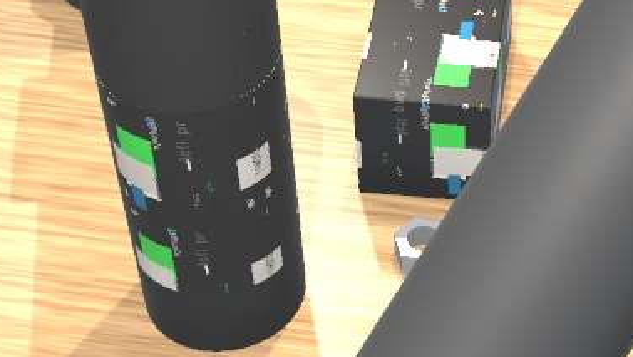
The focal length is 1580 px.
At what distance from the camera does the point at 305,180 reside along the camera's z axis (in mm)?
806

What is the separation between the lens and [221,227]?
26.54 inches

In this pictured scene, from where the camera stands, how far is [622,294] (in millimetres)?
364

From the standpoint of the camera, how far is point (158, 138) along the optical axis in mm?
638

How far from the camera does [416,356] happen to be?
0.371m

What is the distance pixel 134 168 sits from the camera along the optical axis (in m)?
0.660

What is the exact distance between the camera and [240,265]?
69.4 centimetres
